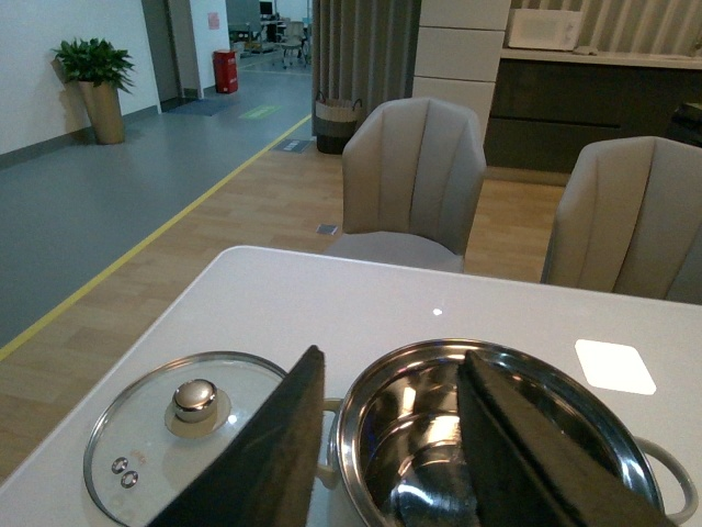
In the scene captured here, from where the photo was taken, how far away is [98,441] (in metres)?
0.473

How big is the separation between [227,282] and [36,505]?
0.423m

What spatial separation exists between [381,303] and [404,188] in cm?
91.5

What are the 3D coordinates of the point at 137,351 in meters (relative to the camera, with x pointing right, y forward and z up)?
(-0.302, 0.621, -0.117)

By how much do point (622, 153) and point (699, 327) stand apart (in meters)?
0.565

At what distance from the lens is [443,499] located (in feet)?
1.298

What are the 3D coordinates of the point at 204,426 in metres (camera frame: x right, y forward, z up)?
(-0.154, 0.462, -0.166)

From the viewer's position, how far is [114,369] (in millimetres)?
590

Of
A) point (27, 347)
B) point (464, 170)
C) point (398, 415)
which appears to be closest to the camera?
point (398, 415)

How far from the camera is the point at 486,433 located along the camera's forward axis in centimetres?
8.4

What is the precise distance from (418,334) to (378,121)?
100.6cm

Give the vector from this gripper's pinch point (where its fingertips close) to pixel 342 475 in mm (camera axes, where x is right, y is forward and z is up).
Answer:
(-14, 209, -125)

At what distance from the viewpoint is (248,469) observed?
0.063 meters

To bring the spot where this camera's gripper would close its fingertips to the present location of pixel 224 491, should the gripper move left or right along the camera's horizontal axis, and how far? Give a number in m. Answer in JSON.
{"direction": "left", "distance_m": 0.026}

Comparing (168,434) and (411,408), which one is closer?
(411,408)

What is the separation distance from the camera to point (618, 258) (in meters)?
1.169

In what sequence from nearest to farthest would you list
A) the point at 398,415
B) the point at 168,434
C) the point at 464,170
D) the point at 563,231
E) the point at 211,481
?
1. the point at 211,481
2. the point at 398,415
3. the point at 168,434
4. the point at 563,231
5. the point at 464,170

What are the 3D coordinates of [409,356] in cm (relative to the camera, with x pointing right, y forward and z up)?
(5.7, 41.3, -8.1)

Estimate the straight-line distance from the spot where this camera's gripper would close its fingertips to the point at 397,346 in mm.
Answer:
555

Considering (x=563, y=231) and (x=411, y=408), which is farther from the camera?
(x=563, y=231)

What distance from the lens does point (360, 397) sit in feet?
1.212

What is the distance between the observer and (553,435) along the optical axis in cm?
7.3

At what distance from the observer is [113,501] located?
413 mm

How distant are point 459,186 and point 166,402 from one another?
1.154 m

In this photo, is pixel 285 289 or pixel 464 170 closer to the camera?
pixel 285 289

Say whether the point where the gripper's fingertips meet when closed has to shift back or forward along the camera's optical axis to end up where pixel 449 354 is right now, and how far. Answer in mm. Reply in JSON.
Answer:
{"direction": "forward", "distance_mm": 321}

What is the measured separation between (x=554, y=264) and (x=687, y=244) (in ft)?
1.064
